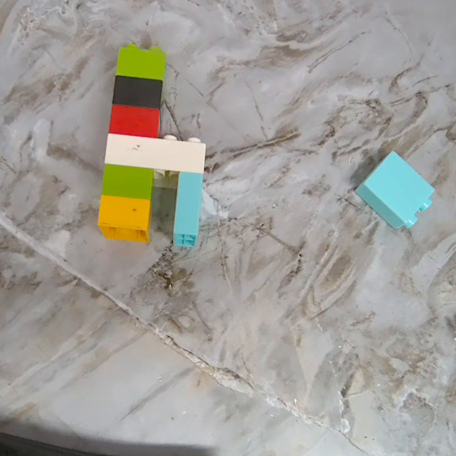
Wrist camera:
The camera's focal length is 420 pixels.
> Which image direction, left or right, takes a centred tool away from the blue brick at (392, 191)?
Left.
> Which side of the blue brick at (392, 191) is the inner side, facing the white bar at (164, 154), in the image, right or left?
Left.
